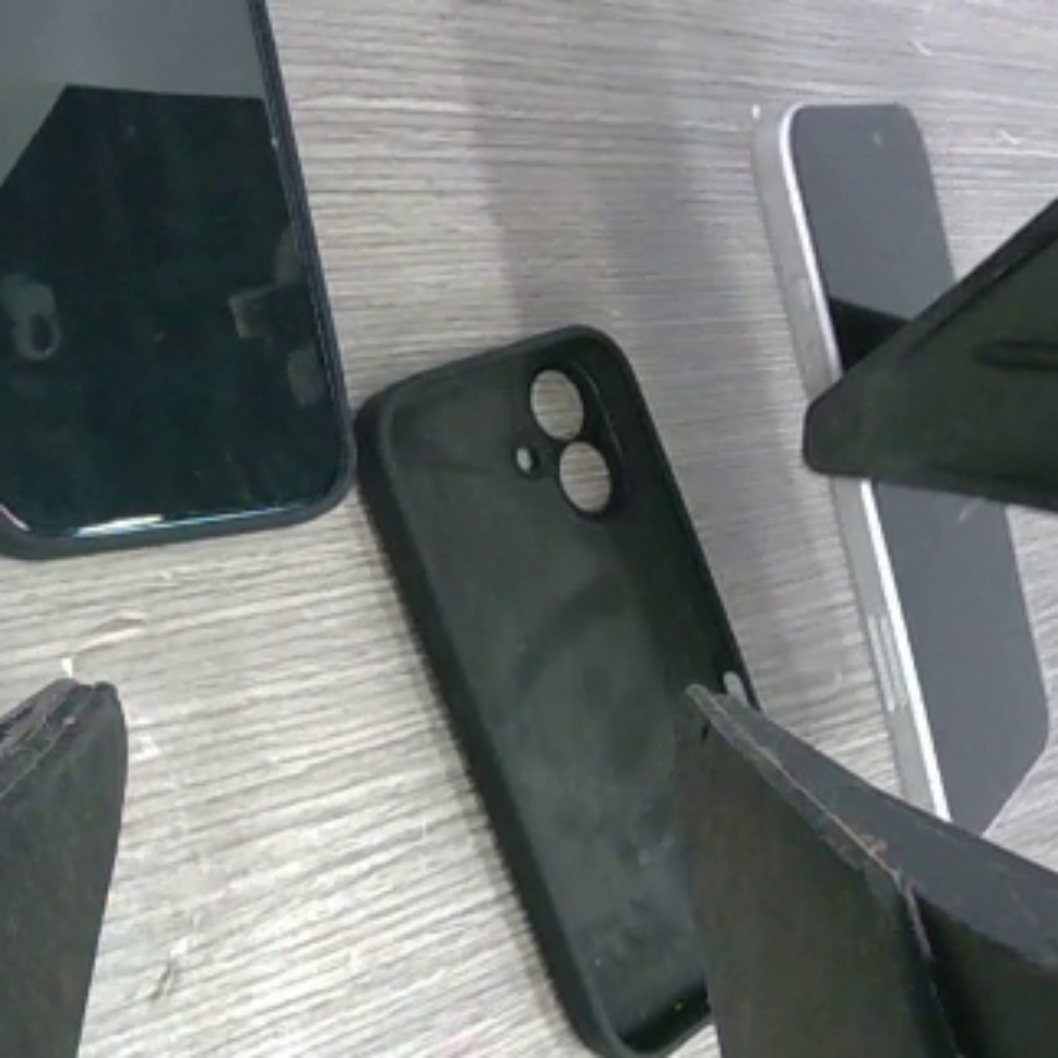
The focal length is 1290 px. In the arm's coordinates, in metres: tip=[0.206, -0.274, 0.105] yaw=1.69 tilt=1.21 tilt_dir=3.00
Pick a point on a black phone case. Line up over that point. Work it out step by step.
Black phone case: pixel (571, 623)
Where the gripper would land: (106, 788)
Offset right in the picture: about 0.102 m
Offset up in the picture: about 0.040 m
Picture right, in the arm's axes = (cos(yaw), sin(yaw)) = (cos(1.69), sin(1.69)) = (-0.119, 0.993)
Picture up, in the arm's axes = (-sin(yaw), cos(yaw)) = (-0.993, -0.119)
Move = offset right * picture right + offset up * picture up = 0.102 * (-0.119, 0.993) + 0.040 * (-0.993, -0.119) = (-0.052, 0.097) m
Goal = tip + move = (0.206, -0.274) + (-0.052, 0.097) = (0.154, -0.177) m
Length of the move = sqrt((-0.052)^2 + 0.097^2) = 0.110 m
Lined up before moving (within 0.02 m)? 0.110 >= 0.02, so no
